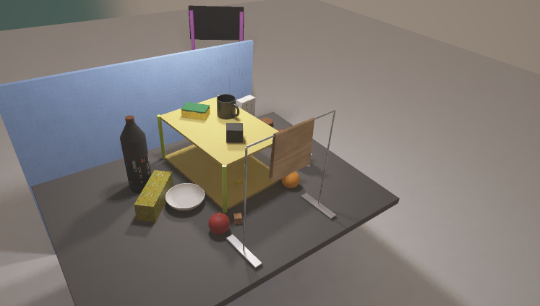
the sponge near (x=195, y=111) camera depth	5.0 ft
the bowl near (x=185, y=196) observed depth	4.8 ft
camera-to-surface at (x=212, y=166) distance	5.3 ft
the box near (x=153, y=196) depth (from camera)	4.5 ft
